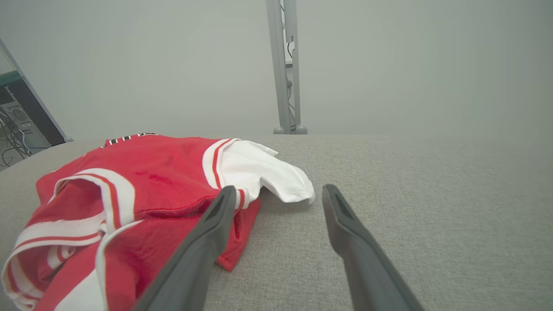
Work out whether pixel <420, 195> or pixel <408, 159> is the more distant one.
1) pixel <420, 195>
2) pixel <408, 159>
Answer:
2
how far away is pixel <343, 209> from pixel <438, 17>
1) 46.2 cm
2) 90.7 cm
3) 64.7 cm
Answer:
3
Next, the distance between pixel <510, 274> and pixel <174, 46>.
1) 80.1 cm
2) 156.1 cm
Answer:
1
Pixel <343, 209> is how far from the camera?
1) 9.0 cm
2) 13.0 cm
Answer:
1
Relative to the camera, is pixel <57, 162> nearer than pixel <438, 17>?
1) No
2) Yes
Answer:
2
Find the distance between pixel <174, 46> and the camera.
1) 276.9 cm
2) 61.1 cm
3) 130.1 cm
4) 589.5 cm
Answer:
2
